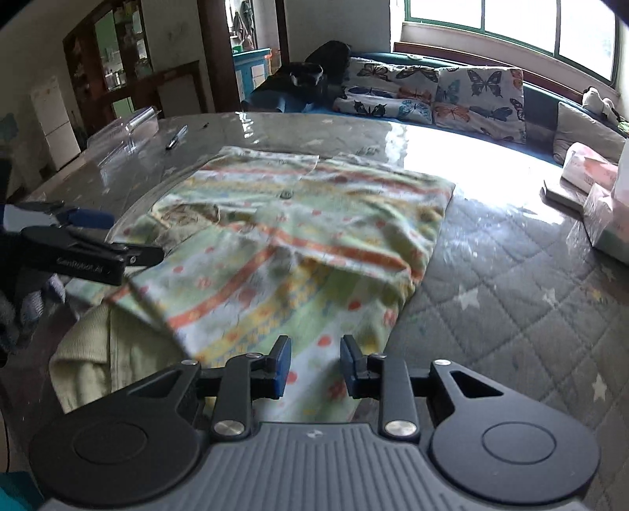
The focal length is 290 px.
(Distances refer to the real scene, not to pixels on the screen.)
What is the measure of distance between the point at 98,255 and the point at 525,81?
2330 mm

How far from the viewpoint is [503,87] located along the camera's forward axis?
1.168 meters

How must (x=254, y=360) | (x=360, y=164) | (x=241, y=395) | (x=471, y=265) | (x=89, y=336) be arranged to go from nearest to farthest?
(x=241, y=395) → (x=254, y=360) → (x=89, y=336) → (x=471, y=265) → (x=360, y=164)

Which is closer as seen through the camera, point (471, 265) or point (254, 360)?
point (254, 360)

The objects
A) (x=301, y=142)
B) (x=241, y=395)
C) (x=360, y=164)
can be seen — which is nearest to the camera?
(x=241, y=395)

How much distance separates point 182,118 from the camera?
2.079 ft

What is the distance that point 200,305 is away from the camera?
0.633 ft

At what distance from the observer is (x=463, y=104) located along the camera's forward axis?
1330 millimetres

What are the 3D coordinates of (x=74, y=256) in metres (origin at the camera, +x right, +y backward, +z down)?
(-0.154, -0.141, -0.010)

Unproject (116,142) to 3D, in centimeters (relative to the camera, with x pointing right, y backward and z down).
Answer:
(-41.1, -45.8, -27.0)

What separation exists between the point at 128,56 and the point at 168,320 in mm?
3823

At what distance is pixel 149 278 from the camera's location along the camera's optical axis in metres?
0.210

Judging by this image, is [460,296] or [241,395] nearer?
[241,395]

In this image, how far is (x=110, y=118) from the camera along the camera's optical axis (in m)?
2.646

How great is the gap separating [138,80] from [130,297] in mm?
2832

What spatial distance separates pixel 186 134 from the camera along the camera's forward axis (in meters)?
0.525

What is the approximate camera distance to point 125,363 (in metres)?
0.164

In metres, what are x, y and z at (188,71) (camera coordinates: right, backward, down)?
(-1.164, -2.043, -1.857)

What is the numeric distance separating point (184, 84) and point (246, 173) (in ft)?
9.038

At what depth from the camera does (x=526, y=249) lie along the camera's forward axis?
0.233 metres

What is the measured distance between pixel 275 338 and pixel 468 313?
13.8cm

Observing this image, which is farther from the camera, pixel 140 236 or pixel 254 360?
pixel 140 236

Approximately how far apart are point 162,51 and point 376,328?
327.9 cm
